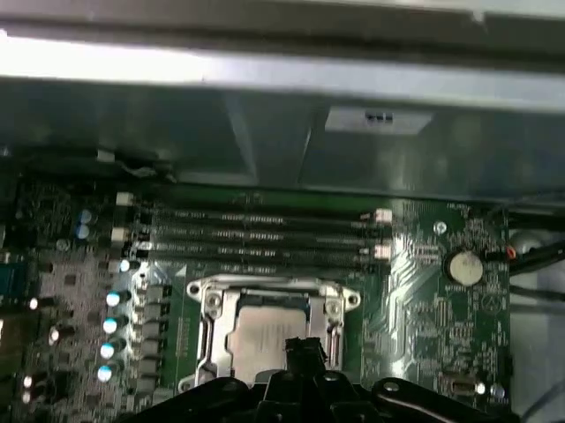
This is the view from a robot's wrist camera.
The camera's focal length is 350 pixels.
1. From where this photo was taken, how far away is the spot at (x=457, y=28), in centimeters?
6.6 centimeters.
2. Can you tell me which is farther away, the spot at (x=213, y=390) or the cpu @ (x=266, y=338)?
The cpu @ (x=266, y=338).
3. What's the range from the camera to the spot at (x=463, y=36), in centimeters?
6.6 centimeters.
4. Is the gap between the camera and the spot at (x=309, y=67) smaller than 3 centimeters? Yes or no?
No.
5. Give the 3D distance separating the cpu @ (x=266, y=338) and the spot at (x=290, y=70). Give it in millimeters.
163 millimeters.
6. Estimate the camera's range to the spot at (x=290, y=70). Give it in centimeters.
6.7 centimeters.
